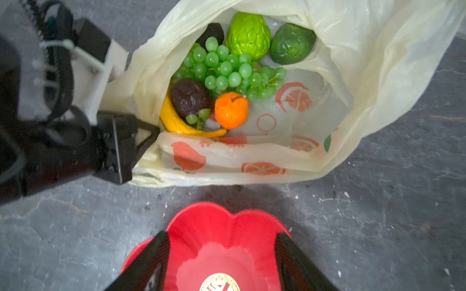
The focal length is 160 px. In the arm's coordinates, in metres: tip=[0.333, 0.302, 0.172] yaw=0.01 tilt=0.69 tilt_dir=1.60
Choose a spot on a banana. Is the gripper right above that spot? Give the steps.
Banana: pixel (176, 123)
Going straight down, the gripper lands at: (223, 210)
Gap right in the image ~ -0.070 m
Gap up in the image ~ 0.115 m
Image right, in the arm's axes = (cos(yaw), sin(yaw)) = (cos(0.01), sin(0.01)) = (1.000, 0.010)
Image up, in the arm's axes = (-sin(yaw), cos(yaw)) = (-0.010, 1.000)
Move = gap right * image right + gap up * image up = -0.070 * (1.000, 0.010) + 0.115 * (-0.010, 1.000) = (-0.071, 0.114) m
New position = tip + move = (0.333, 0.302) + (-0.071, 0.114) = (0.262, 0.416) m
Length of the move = sqrt((-0.071)**2 + 0.114**2) = 0.134 m
Lined up (within 0.02 m)? 0.134 >= 0.02, so no
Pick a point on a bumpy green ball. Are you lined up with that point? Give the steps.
Bumpy green ball: pixel (248, 33)
Going straight down, the gripper lands at: (223, 210)
Gap right in the image ~ 0.038 m
Gap up in the image ~ 0.235 m
Image right, in the arm's axes = (cos(yaw), sin(yaw)) = (cos(0.01), sin(0.01)) = (1.000, 0.010)
Image up, in the arm's axes = (-sin(yaw), cos(yaw)) = (-0.010, 1.000)
Move = gap right * image right + gap up * image up = 0.038 * (1.000, 0.010) + 0.235 * (-0.010, 1.000) = (0.036, 0.235) m
New position = tip + move = (0.333, 0.302) + (0.036, 0.235) = (0.369, 0.537) m
Length of the move = sqrt(0.036**2 + 0.235**2) = 0.238 m
Lined up (within 0.02 m)? 0.238 >= 0.02, so no
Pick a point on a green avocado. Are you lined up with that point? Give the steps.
Green avocado: pixel (292, 42)
Going straight down, the gripper lands at: (223, 210)
Gap right in the image ~ 0.110 m
Gap up in the image ~ 0.231 m
Image right, in the arm's axes = (cos(yaw), sin(yaw)) = (cos(0.01), sin(0.01)) = (1.000, 0.010)
Image up, in the arm's axes = (-sin(yaw), cos(yaw)) = (-0.010, 1.000)
Move = gap right * image right + gap up * image up = 0.110 * (1.000, 0.010) + 0.231 * (-0.010, 1.000) = (0.108, 0.232) m
New position = tip + move = (0.333, 0.302) + (0.108, 0.232) = (0.441, 0.534) m
Length of the move = sqrt(0.108**2 + 0.232**2) = 0.256 m
Lined up (within 0.02 m)? 0.256 >= 0.02, so no
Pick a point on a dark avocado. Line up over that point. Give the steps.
Dark avocado: pixel (188, 97)
Going straight down, the gripper lands at: (223, 210)
Gap right in the image ~ -0.050 m
Gap up in the image ~ 0.147 m
Image right, in the arm's axes = (cos(yaw), sin(yaw)) = (cos(0.01), sin(0.01)) = (1.000, 0.010)
Image up, in the arm's axes = (-sin(yaw), cos(yaw)) = (-0.010, 1.000)
Move = gap right * image right + gap up * image up = -0.050 * (1.000, 0.010) + 0.147 * (-0.010, 1.000) = (-0.051, 0.146) m
New position = tip + move = (0.333, 0.302) + (-0.051, 0.146) = (0.282, 0.448) m
Length of the move = sqrt((-0.051)**2 + 0.146**2) = 0.155 m
Lined up to begin with (within 0.02 m)? 0.155 >= 0.02, so no
